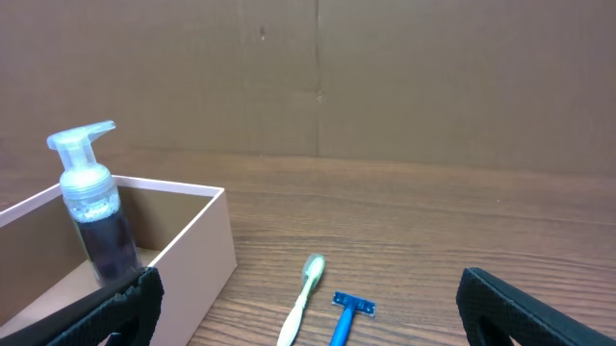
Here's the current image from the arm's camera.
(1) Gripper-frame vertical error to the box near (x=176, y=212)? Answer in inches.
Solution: In the gripper's own frame, the vertical correction needed to align with the box near (x=176, y=212) is 4.5 inches down.
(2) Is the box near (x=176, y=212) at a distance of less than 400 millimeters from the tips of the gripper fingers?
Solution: yes
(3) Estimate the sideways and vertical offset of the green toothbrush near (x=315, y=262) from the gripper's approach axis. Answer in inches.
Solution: The alignment correction needed for the green toothbrush near (x=315, y=262) in the gripper frame is 0.4 inches to the right and 6.2 inches down.
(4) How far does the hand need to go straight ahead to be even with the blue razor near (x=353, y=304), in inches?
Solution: Around 5.7 inches forward.
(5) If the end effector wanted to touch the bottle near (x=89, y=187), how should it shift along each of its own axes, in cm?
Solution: Measured from the fingertips in the gripper frame, the bottle near (x=89, y=187) lies 20.6 centimeters to the left, 6.5 centimeters down and 18.7 centimeters forward.
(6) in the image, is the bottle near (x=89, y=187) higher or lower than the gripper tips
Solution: The bottle near (x=89, y=187) is higher in the image.
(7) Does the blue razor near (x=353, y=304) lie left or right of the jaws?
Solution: Should be right.
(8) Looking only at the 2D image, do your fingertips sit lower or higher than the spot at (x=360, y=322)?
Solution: The fingertips are higher in the 2D image.
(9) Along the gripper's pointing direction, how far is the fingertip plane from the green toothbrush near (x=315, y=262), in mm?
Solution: 193 millimeters more.
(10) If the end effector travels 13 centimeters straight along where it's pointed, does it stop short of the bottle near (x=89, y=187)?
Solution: yes
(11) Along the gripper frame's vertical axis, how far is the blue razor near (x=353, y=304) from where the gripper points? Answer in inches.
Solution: The gripper's vertical error to the blue razor near (x=353, y=304), expressed in its own frame, is 6.6 inches down.
